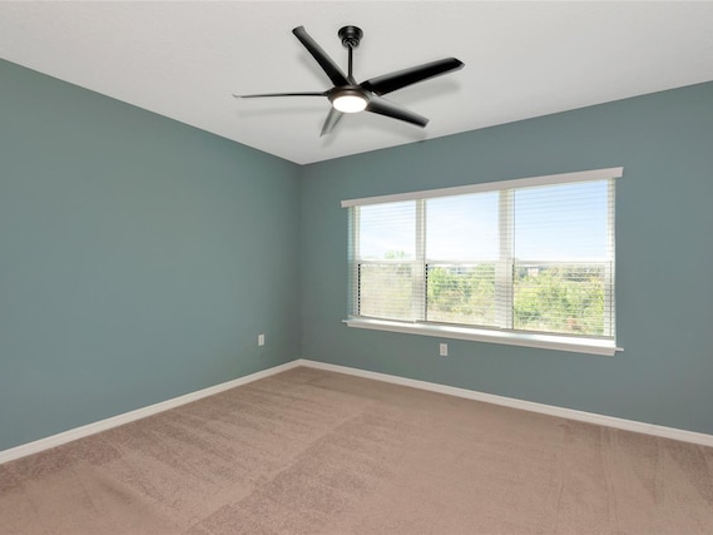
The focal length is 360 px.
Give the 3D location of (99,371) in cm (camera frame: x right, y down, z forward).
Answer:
(-208, 84, 297)

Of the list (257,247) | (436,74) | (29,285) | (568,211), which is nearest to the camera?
(436,74)

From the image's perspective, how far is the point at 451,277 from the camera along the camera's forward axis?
12.7ft

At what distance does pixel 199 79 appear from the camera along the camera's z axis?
273 centimetres

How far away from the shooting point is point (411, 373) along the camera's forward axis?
13.2ft

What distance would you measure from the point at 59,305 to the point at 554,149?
14.0ft

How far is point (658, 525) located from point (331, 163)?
14.3 feet

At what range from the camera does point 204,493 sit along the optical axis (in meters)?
2.13

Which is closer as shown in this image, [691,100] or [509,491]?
[509,491]

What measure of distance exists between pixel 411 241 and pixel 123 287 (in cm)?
287

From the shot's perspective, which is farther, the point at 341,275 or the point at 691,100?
the point at 341,275

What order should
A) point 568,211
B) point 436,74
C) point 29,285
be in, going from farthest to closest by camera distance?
point 568,211 → point 29,285 → point 436,74

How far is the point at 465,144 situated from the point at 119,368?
3.83 meters

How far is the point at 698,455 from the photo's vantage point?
8.14 ft

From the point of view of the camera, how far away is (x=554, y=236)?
327 centimetres

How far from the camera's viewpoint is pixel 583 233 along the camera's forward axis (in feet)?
10.3

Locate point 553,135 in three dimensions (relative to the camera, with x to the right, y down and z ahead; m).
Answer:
(1.79, -1.19, 3.24)

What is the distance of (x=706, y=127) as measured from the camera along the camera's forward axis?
2653 millimetres

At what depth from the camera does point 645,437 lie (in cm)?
275

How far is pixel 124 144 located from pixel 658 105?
438 centimetres

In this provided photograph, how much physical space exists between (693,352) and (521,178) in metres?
1.92

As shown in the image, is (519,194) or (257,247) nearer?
(519,194)

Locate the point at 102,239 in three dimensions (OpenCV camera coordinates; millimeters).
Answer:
(-2068, -224, 2984)
